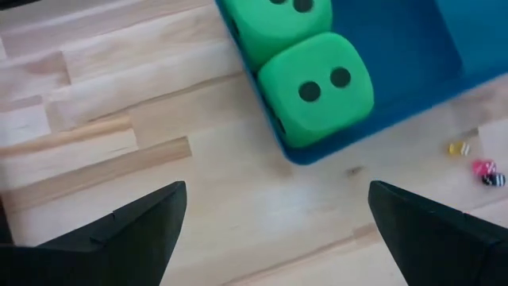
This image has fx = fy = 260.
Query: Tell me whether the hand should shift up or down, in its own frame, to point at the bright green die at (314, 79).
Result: up
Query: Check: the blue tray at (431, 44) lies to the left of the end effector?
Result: Nope.
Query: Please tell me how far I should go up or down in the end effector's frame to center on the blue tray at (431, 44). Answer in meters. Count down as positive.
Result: -0.06
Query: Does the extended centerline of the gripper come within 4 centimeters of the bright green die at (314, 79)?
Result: Nope.
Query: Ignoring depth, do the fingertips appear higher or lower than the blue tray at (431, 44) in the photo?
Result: Lower.
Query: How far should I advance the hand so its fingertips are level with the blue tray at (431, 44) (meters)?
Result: 0.22
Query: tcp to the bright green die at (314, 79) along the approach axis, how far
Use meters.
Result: 0.11
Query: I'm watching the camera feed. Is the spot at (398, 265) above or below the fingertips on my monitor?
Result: Below.
